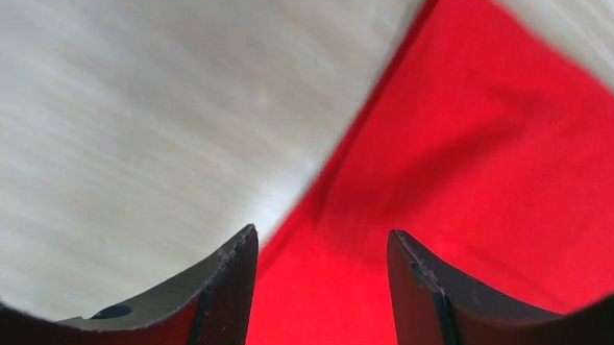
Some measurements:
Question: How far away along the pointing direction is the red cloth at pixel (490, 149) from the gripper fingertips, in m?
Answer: 0.071 meters

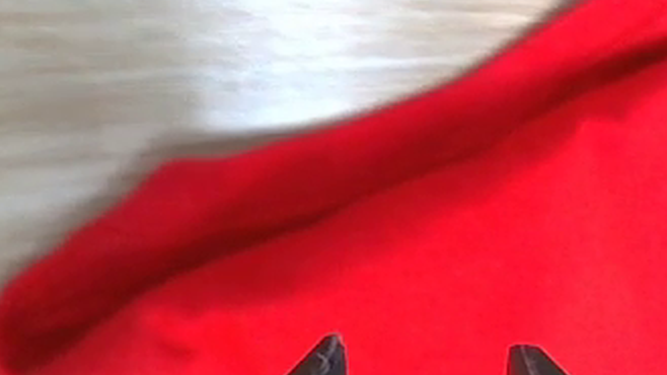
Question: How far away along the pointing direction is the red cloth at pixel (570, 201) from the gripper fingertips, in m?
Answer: 0.078 meters

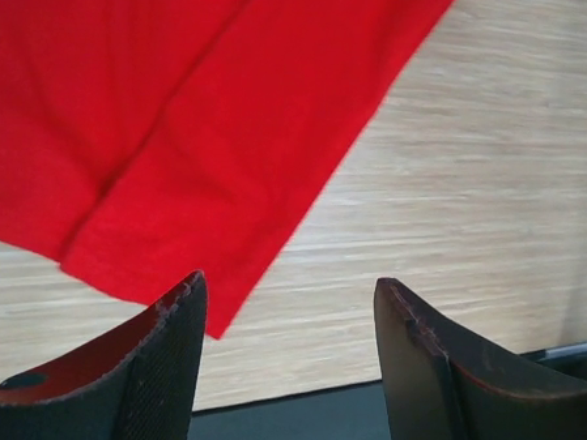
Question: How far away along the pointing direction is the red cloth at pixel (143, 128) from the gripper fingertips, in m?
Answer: 0.157 meters

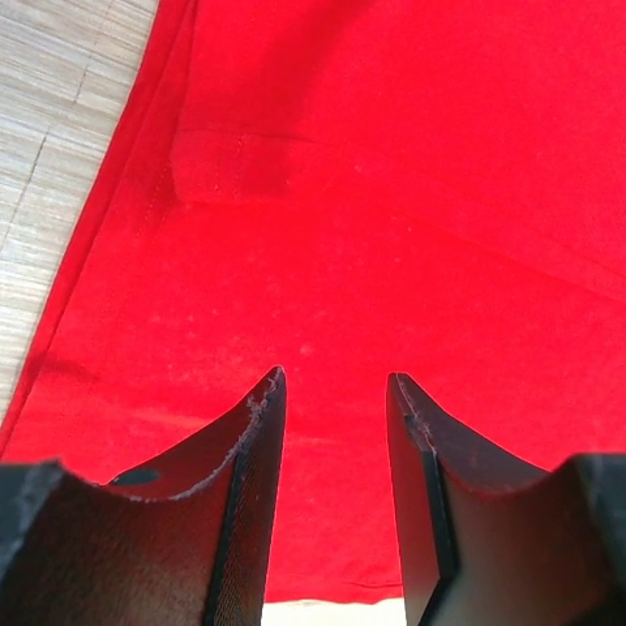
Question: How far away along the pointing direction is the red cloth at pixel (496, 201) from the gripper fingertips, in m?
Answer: 0.101 meters

